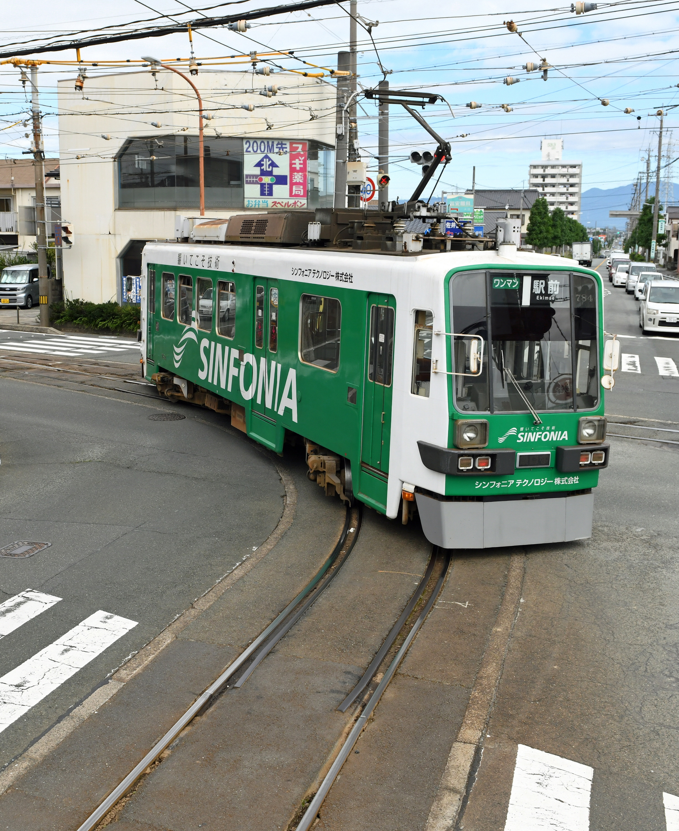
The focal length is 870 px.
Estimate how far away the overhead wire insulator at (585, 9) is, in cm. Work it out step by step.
Edges: (570, 8), (597, 8)
Actual span ≈ 39.3 cm
Span in the image = 597 − 570 = 27 px
Distance = focal length × actual span / span in the image = 870 × 39.3 / 27 = 1266.3 cm
